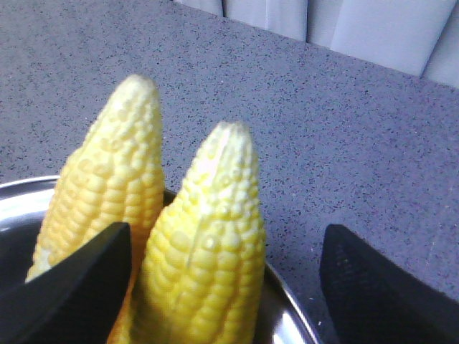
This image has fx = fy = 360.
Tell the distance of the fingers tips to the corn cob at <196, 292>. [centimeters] Close to 2.0 centimeters.
